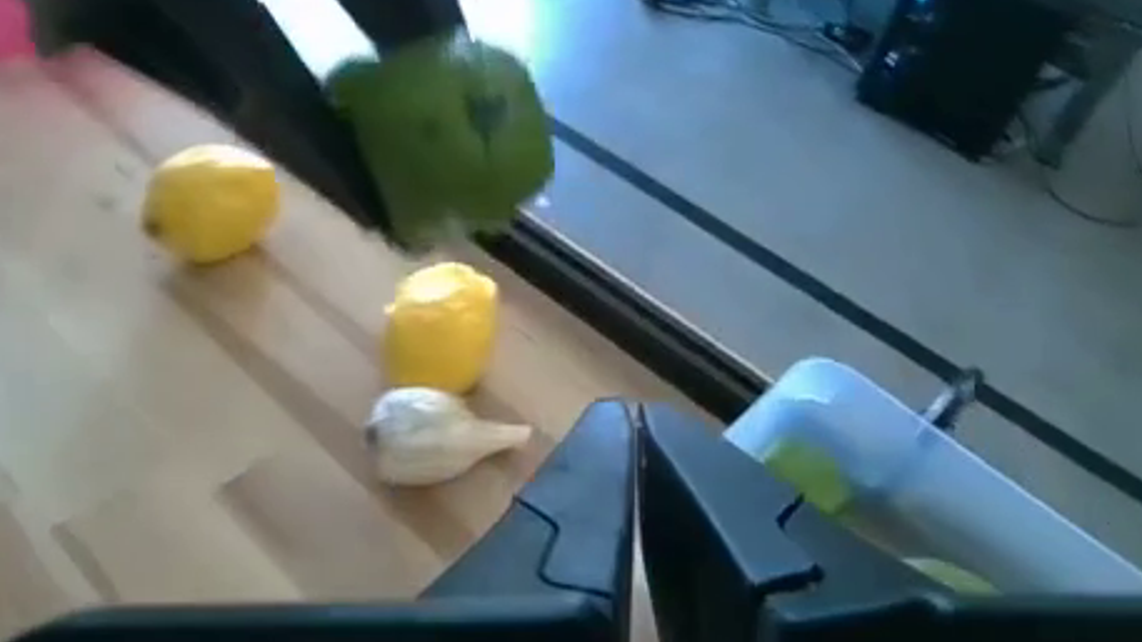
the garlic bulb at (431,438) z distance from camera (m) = 0.300
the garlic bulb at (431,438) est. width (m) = 0.031
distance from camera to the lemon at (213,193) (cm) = 36.3
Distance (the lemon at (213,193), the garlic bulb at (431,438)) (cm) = 16.0
